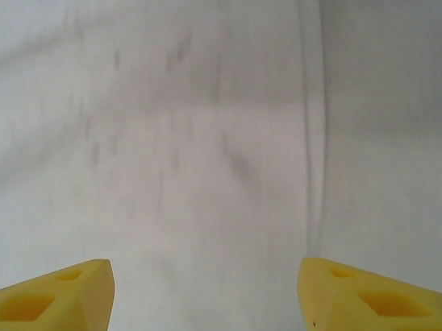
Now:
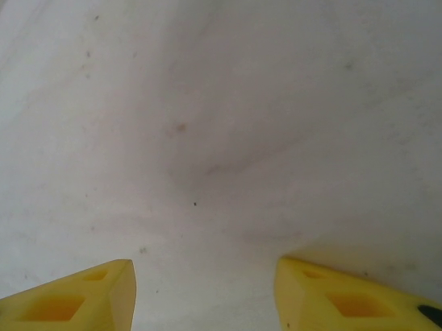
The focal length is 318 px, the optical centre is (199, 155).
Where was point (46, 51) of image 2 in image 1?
out of view
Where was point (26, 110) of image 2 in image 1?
out of view
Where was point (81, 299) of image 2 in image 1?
on the gripper
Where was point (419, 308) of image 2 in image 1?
on the gripper
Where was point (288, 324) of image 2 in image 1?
on the gripper
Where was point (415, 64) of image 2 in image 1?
out of view
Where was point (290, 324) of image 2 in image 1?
on the gripper
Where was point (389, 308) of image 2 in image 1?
on the gripper
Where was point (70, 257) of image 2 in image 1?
out of view
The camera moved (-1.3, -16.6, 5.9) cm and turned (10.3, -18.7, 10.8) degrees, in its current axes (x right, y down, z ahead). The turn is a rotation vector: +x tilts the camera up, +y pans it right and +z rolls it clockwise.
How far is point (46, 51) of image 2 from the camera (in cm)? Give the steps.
Match in image 1: out of view, so can't triangulate
Depth ≈ 14.8 cm
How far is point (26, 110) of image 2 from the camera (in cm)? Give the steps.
Match in image 1: out of view, so can't triangulate
Depth ≈ 16.3 cm
